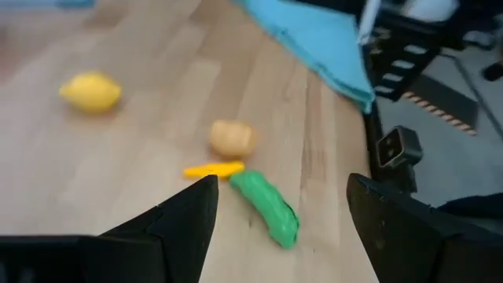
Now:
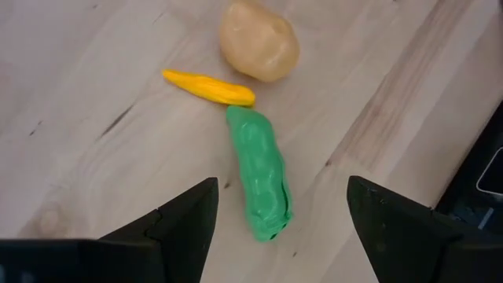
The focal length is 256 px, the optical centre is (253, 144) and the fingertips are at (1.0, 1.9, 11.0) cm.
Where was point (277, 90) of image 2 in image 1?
[252, 159]
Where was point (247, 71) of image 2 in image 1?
[234, 152]
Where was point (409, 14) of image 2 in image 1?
[296, 104]
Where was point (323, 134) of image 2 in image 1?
[289, 172]
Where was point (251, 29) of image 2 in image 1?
[226, 131]
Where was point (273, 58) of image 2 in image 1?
[245, 140]
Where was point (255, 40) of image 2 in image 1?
[231, 135]
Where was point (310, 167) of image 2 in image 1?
[292, 193]
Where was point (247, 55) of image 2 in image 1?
[230, 144]
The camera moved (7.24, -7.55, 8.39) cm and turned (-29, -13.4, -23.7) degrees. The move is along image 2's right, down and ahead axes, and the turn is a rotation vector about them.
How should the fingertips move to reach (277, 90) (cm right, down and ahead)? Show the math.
In image 1: (252, 159)
Lens distortion: small
Without the rotation = (252, 159) rotated by (29, 13.4, 23.7) degrees = (338, 35)
Disparity in x = 338 − 277 = 61 px
Pixels from centre = 338 − 253 = 85 px
Depth = (focal length × move right − pixels from centre × move ahead) ÷ disparity = (256 × 7.24 − 85 × 8.39) ÷ 61 = (1853.44 − 713.15) ÷ 61 = 1140.29 ÷ 61 = 18.7 cm
Right of the camera = (x − centre x) × depth ÷ focal length = (277 − 253) × 18.7 ÷ 256 = 1.8 cm
Down from the camera = (y − centre y) × depth ÷ focal length = (90 − 144) × 18.7 ÷ 256 = -3.9 cm
Offset = (right, down, depth) − fingertips = (1.8, -3.9, 18.7) − (1.0, 1.9, 11.0) = (0.8, -5.8, 7.7) cm
Between the fingers? no
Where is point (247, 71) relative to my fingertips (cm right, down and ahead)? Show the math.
In image 1: (234, 152)
Lens distortion: small
Without the rotation = (234, 152) rotated by (29, 13.4, 23.7) degrees = (323, 19)
Disparity in x = 323 − 247 = 76 px
Pixels from centre = 323 − 253 = 70 px
Depth = (focal length × move right − pixels from centre × move ahead) ÷ disparity = (256 × 7.24 − 70 × 8.39) ÷ 76 = (1853.44 − 587.3) ÷ 76 = 1266.14 ÷ 76 = 16.7 cm
Right of the camera = (x − centre x) × depth ÷ focal length = (247 − 253) × 16.7 ÷ 256 = -0.4 cm
Down from the camera = (y − centre y) × depth ÷ focal length = (71 − 144) × 16.7 ÷ 256 = -4.8 cm
Offset = (right, down, depth) − fingertips = (-0.4, -4.8, 16.7) − (1.0, 1.9, 11.0) = (-1.4, -6.7, 5.7) cm
Between the fingers? no
